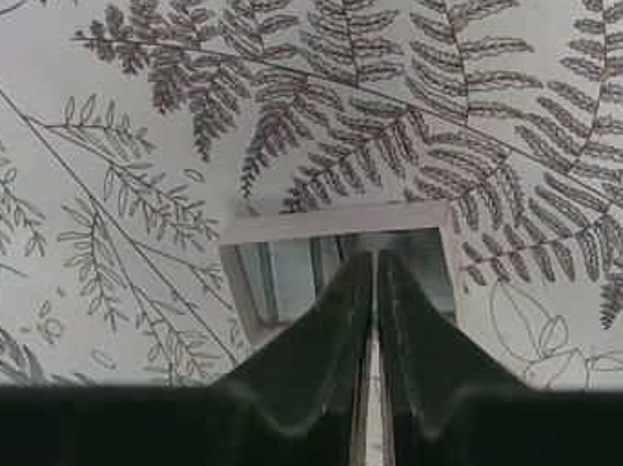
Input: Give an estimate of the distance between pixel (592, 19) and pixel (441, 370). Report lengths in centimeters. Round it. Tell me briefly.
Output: The distance from pixel (592, 19) to pixel (441, 370) is 9 centimeters.
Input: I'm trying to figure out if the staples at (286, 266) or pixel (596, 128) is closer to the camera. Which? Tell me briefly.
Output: Between the staples at (286, 266) and pixel (596, 128), the lens is nearest to pixel (596, 128).
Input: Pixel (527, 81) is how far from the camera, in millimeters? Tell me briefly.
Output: The range from the camera to pixel (527, 81) is 143 millimeters.
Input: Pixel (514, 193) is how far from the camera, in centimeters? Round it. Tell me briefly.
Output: Relative to the camera, pixel (514, 193) sits at a depth of 16 centimeters.
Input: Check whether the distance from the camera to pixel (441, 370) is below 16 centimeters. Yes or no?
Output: Yes
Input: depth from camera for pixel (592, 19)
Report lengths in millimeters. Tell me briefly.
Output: The distance from the camera to pixel (592, 19) is 133 millimeters.
